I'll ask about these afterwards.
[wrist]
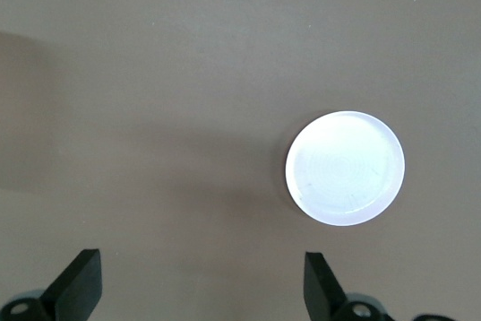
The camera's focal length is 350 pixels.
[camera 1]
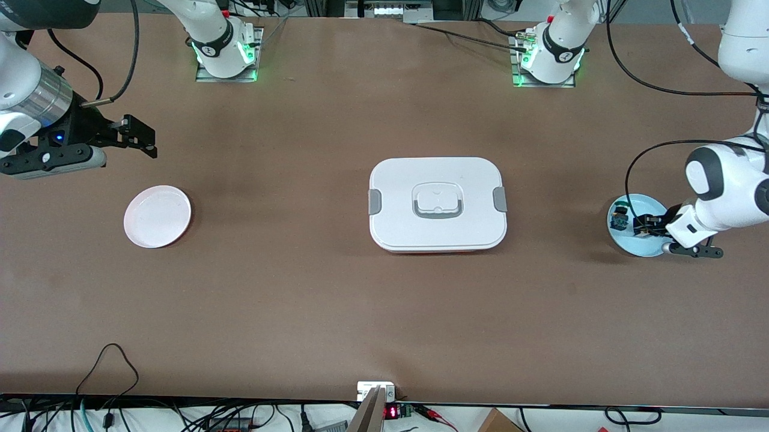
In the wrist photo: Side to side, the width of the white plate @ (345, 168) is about 18.7 centimetres.
